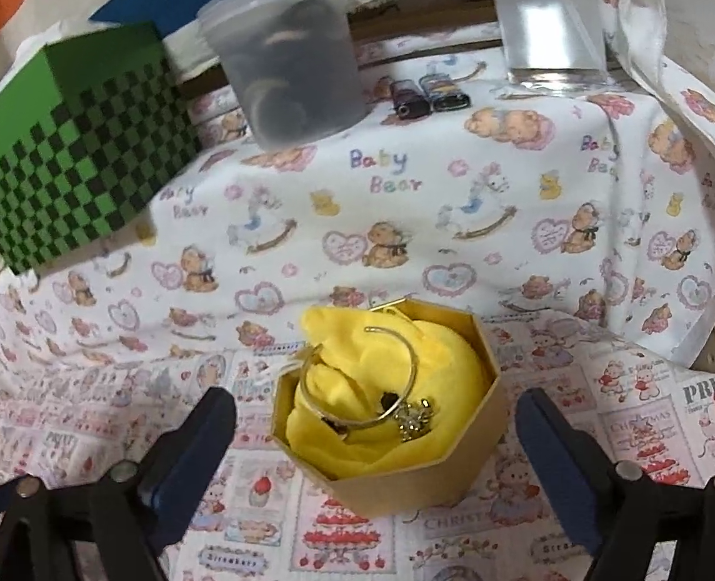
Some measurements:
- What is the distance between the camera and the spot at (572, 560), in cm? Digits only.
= 12.2
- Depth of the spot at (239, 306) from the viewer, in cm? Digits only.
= 27.1
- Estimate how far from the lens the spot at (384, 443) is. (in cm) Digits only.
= 19.0
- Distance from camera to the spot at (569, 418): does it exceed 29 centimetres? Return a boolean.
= False
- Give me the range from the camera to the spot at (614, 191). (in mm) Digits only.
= 187
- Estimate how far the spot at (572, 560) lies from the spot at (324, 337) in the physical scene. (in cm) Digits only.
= 18.5
